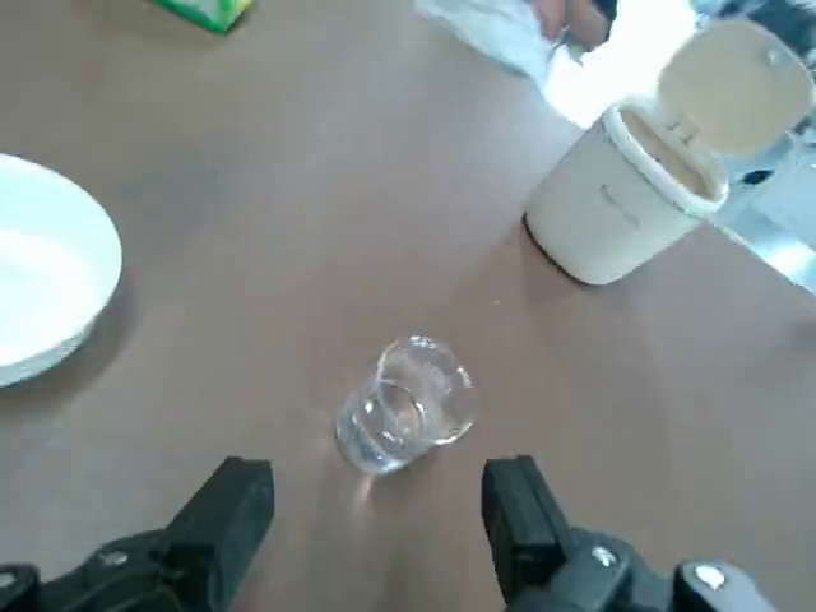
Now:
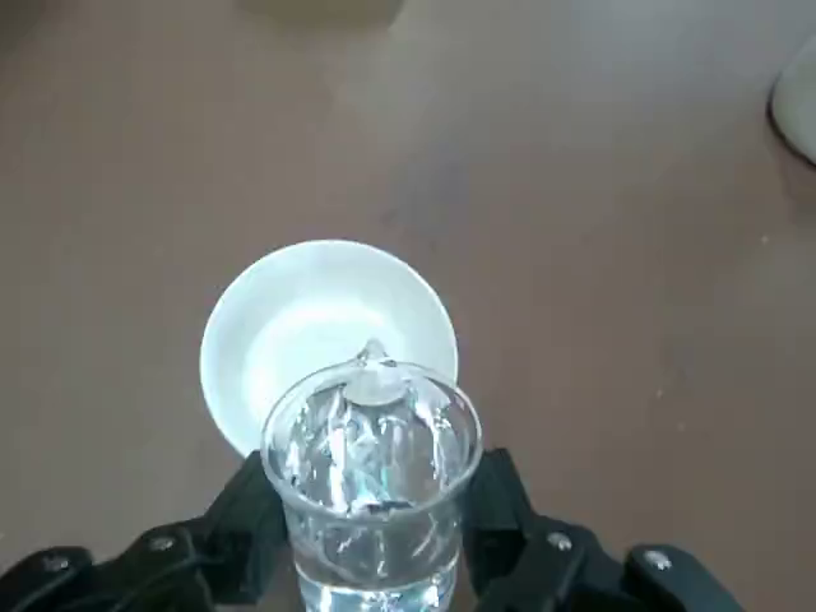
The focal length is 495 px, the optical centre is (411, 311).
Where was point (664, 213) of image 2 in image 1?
[411, 259]
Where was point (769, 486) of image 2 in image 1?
[443, 506]
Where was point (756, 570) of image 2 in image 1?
[407, 583]
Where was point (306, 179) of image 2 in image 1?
[50, 133]
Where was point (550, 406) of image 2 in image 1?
[234, 387]
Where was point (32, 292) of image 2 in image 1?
out of view
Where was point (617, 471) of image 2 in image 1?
[287, 463]
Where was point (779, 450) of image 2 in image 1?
[462, 475]
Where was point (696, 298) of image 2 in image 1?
[420, 331]
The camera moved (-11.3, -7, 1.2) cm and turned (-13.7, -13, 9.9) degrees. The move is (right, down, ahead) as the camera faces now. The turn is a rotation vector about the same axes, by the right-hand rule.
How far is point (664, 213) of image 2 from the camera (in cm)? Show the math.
Same point in image 1: (411, 259)
Lens distortion: small
Corrected for the turn = (411, 259) rotated by (13.7, 13, -9.9) degrees = (508, 122)
Shift in x = 508 - 664 = -156 px
Pixels from centre = 508 - 411 = 97 px
Depth = (focal length * move right - pixels from centre * move ahead) / shift = (495 * (-11.3) - 97 * 1.2) / (-156) = (-5593.5 - 116.4) / (-156) = -5709.9 / (-156) = 36.6 cm
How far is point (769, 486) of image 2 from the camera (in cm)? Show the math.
Same point in image 1: (443, 506)
Lens distortion: small
Corrected for the turn = (443, 506) rotated by (13.7, 13, -9.9) degrees = (577, 367)
Shift in x = 577 - 769 = -192 px
Pixels from centre = 577 - 411 = 166 px
Depth = (focal length * move right - pixels from centre * move ahead) / shift = (495 * (-11.3) - 166 * 1.2) / (-192) = (-5593.5 - 199.2) / (-192) = -5792.7 / (-192) = 30.2 cm
